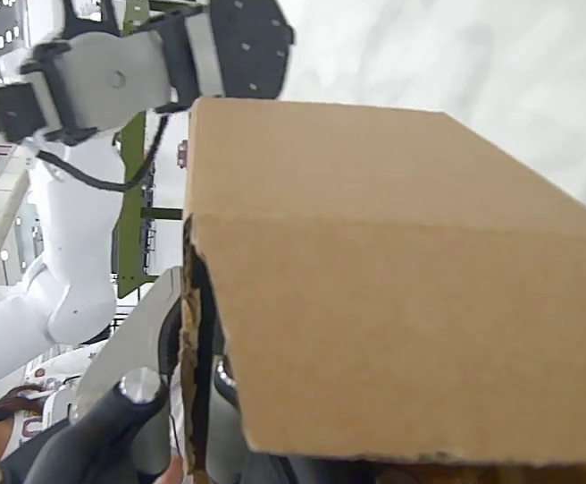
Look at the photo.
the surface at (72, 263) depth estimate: 43.8 centimeters
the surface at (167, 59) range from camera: 22.1 centimeters
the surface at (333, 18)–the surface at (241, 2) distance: 18.9 centimeters
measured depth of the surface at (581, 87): 18.3 centimeters
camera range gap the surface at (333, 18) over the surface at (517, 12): 15.2 centimeters
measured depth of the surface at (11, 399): 77.1 centimeters
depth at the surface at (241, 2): 19.6 centimeters
